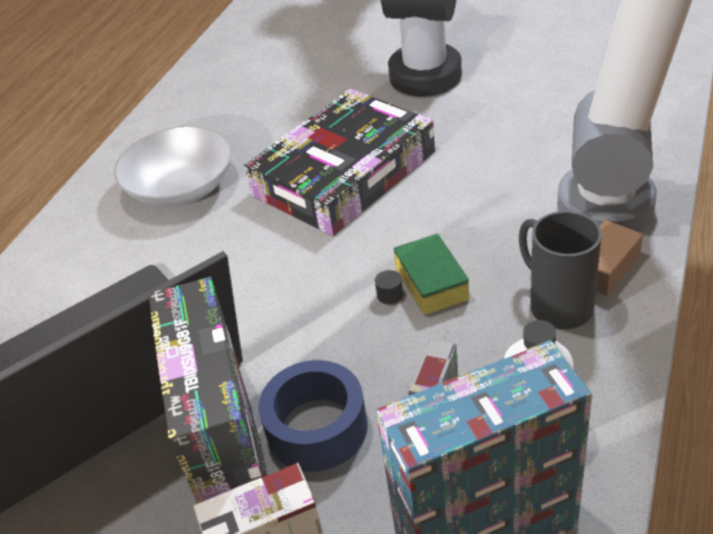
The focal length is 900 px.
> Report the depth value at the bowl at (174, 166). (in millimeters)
1312 mm.
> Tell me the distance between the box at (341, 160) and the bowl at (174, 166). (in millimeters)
270 mm.
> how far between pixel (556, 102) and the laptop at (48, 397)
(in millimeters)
851 mm.
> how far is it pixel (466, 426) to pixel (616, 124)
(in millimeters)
488 mm.
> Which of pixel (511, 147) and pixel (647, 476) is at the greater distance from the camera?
Pixel (511, 147).
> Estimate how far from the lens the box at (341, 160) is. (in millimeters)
1196 mm.
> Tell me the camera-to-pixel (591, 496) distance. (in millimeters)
853 mm.
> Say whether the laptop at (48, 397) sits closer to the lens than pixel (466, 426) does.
No.
